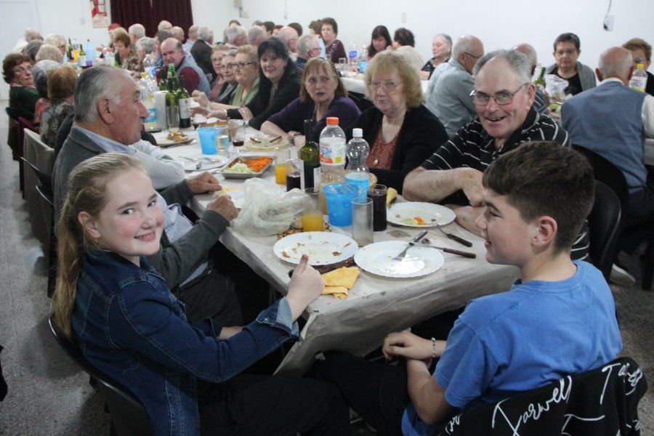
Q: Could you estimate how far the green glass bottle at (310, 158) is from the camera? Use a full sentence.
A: The distance between the lens and the green glass bottle at (310, 158) is 2.57 m.
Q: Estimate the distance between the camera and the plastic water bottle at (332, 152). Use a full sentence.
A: The plastic water bottle at (332, 152) has a depth from the camera of 2.48 m.
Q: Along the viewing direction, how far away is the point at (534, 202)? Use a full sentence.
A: The point at (534, 202) has a depth from the camera of 1.64 m.
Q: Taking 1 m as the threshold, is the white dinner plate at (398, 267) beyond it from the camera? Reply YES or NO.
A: YES.
